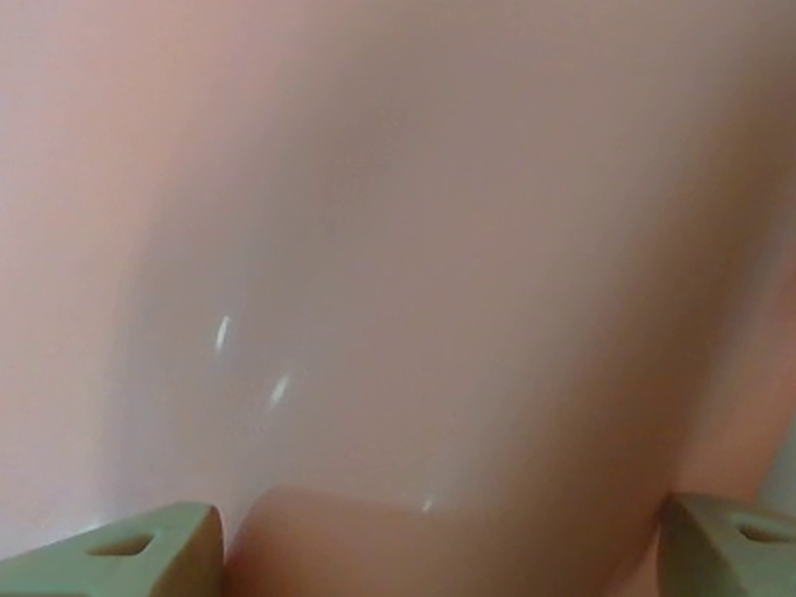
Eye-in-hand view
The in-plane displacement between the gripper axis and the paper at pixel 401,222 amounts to 0.4 cm left and 3.7 cm up.
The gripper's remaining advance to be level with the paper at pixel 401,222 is 0.6 cm.
